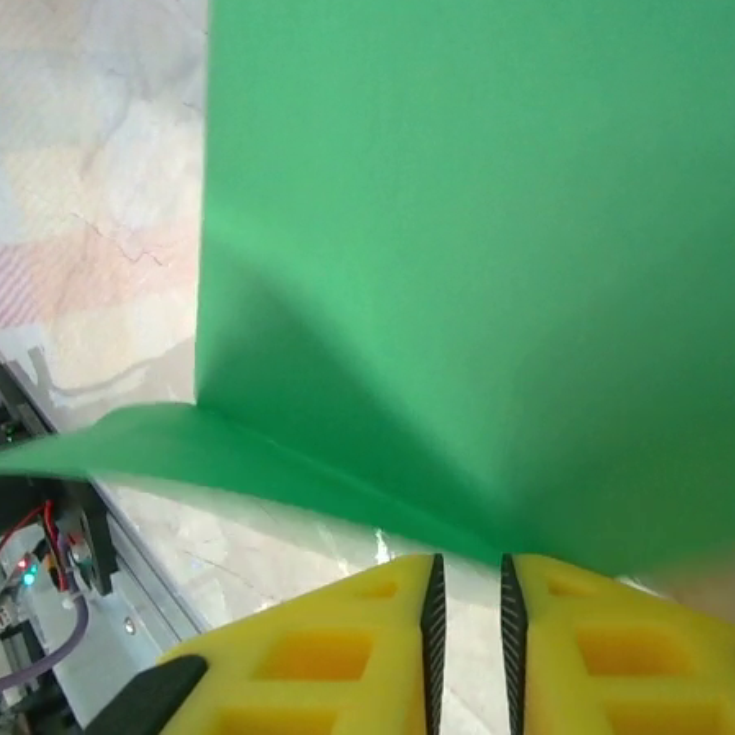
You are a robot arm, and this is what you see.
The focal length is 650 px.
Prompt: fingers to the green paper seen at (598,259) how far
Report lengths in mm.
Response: The Euclidean distance from the gripper fingertips to the green paper seen at (598,259) is 50 mm.

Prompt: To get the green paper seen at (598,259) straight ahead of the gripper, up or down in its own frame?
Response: In the tool frame, pointing straight at the green paper seen at (598,259) requires the gripper to move up.

